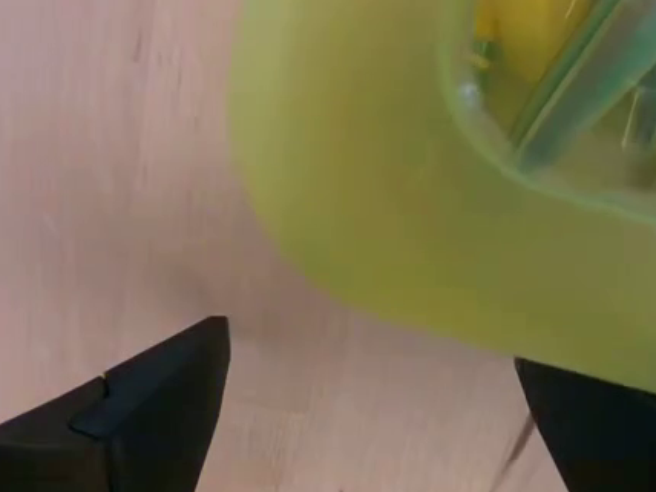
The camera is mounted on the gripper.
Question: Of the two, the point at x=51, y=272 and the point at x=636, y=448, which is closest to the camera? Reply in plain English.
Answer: The point at x=636, y=448 is closer.

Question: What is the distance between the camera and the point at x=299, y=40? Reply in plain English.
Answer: Around 9.1 centimetres.

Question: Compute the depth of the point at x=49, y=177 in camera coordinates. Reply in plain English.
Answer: Maybe 9.9 centimetres.

